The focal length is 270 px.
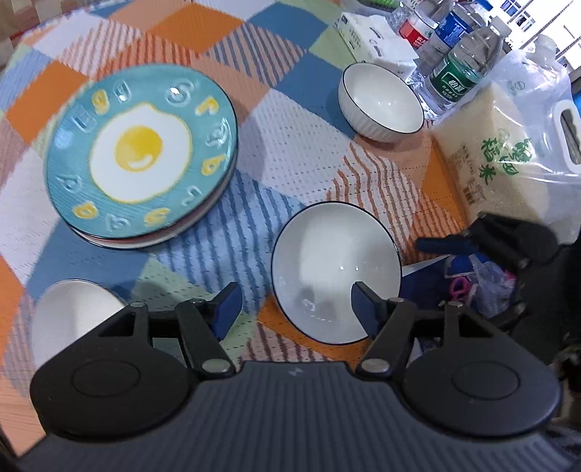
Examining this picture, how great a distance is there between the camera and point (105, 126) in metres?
0.220

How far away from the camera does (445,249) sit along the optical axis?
221mm

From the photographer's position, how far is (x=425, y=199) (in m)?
0.339

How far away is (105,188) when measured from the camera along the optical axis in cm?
20.8

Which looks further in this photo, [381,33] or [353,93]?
[381,33]

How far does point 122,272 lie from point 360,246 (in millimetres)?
220

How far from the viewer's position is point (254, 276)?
0.816 ft

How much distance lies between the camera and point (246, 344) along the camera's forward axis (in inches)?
8.98

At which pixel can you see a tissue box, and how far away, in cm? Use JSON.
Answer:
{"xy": [378, 39], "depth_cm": 34.9}

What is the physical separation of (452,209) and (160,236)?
14.70 inches

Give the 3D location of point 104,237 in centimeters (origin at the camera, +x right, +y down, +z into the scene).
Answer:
(-14.9, 0.8, 17.6)

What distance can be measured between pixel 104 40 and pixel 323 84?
1.195 ft

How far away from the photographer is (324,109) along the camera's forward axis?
13.18 inches

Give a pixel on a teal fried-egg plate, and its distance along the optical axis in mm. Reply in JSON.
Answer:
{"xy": [140, 153], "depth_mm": 226}

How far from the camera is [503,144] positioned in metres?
0.250

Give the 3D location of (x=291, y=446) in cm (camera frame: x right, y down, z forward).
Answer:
(-0.1, 3.8, 3.6)

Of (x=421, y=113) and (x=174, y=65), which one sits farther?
(x=421, y=113)

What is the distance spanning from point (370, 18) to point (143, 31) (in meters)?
0.389

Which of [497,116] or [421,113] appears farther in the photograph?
[421,113]
